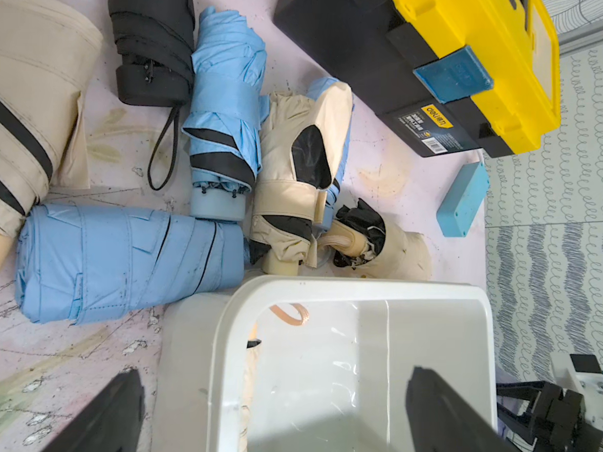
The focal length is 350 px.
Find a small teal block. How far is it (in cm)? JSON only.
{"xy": [468, 190], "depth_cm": 59.1}
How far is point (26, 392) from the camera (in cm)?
22.6
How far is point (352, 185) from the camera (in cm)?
45.1
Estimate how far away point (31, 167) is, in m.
0.206
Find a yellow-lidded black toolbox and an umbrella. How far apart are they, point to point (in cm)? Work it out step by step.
Yellow-lidded black toolbox: at (410, 3), depth ≈ 30.8 cm
Umbrella: at (226, 116), depth ≈ 28.4 cm
Offset in the image plane ≈ 19.0 cm
Depth offset = 30.8 - 28.4 = 2.4 cm
Total distance = √(offset in the image plane² + depth offset²) = √(19.0² + 2.4²) = 19.2 cm
